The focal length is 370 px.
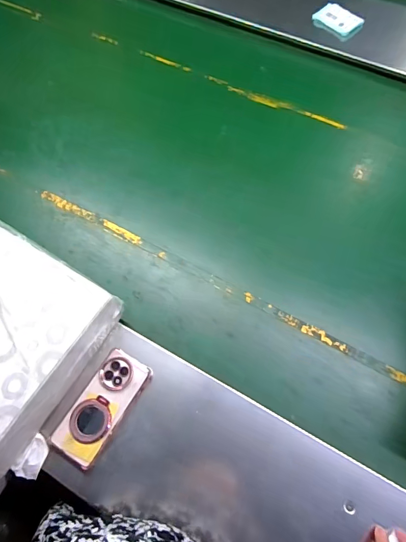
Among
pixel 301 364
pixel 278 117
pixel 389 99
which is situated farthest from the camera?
pixel 389 99

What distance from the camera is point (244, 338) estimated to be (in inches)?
25.17

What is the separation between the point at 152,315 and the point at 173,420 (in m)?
0.18

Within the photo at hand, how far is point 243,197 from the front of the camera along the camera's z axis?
29.96 inches

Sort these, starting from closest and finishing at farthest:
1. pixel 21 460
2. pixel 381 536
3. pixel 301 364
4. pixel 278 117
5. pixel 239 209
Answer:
pixel 381 536, pixel 21 460, pixel 301 364, pixel 239 209, pixel 278 117

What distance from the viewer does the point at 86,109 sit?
871 millimetres

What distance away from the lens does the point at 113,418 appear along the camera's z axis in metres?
0.56

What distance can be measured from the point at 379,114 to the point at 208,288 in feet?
2.25

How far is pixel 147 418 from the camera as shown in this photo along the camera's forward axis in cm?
57.5

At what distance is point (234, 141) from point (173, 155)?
14.2cm

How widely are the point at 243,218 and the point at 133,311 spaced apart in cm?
28.2

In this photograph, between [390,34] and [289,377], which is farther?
[390,34]

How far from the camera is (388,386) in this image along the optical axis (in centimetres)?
60.4

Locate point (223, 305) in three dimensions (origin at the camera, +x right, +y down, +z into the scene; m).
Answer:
(0.037, 0.061, 0.663)

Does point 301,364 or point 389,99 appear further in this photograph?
point 389,99

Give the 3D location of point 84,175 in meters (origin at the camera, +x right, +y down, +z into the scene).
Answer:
(-0.255, -0.206, 0.791)

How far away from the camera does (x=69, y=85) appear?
35.87 inches

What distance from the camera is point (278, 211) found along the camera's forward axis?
0.75 m

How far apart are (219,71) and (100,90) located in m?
0.30

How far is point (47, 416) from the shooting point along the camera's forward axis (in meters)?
0.56

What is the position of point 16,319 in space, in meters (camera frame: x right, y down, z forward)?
(-0.278, 0.072, 0.553)

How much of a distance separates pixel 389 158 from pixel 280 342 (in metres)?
0.48
